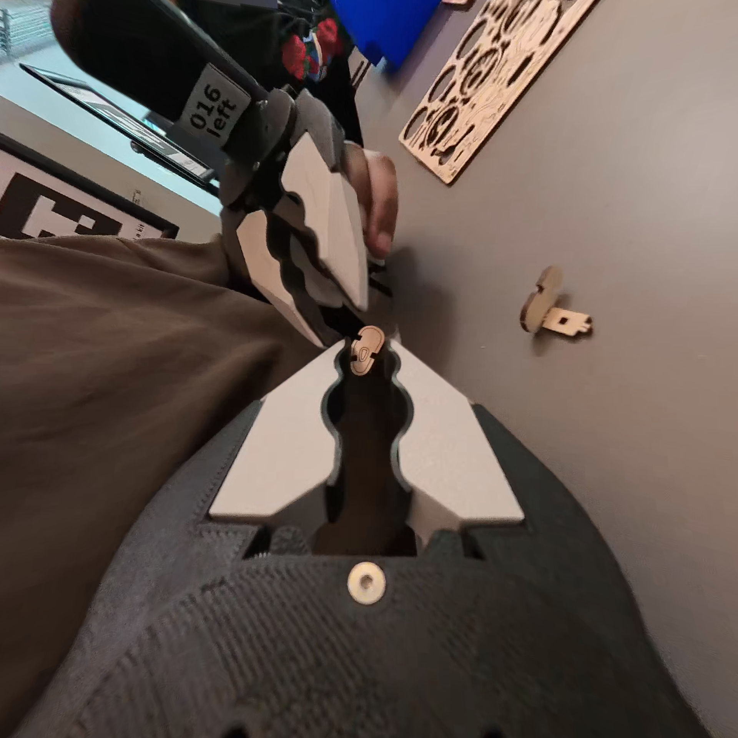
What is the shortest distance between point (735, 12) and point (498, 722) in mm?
232

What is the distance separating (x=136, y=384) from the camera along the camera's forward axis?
207mm

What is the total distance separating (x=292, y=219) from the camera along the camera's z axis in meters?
0.190

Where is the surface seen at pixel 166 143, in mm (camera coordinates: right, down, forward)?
(-520, -579, 795)

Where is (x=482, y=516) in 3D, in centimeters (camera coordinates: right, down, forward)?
(2.3, 3.0, 6.4)

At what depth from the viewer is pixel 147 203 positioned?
11.031 feet

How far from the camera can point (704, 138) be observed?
0.113 m

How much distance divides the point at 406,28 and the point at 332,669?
0.589 m

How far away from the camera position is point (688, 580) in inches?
3.23

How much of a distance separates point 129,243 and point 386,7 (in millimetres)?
410

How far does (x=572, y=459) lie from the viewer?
0.112 meters

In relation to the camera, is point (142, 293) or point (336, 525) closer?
point (336, 525)

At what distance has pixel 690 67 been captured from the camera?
0.124 meters

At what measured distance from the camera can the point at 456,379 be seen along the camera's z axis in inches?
6.61

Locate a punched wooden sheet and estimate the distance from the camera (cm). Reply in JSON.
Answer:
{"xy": [491, 80], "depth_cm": 22.8}

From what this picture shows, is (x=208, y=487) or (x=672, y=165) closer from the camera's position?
(x=208, y=487)

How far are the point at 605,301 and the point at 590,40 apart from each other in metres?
0.164

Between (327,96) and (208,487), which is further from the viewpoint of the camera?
(327,96)
